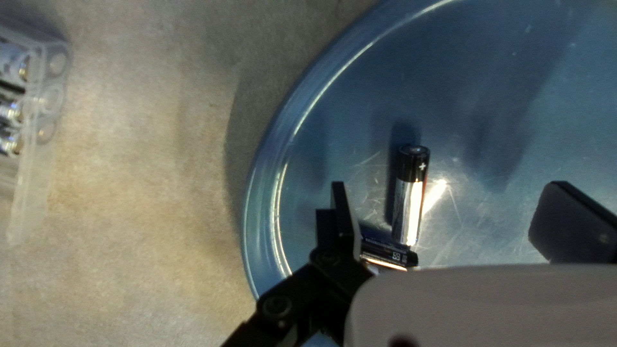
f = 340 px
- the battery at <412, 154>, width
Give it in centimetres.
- Roughly 1.4 cm.
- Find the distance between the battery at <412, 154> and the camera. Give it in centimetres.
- Roughly 15.4 cm.
